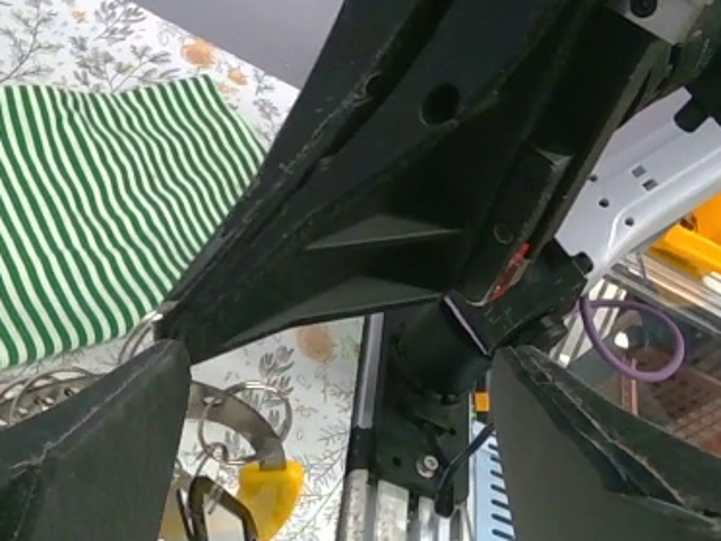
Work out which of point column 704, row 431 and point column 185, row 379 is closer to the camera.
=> point column 185, row 379
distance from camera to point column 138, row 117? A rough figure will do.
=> 55 cm
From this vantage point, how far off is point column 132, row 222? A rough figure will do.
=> 49 cm
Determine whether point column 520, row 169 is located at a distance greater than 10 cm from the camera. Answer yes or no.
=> yes
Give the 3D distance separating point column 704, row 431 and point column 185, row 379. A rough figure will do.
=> 66 cm
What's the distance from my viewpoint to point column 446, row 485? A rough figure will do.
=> 47 cm
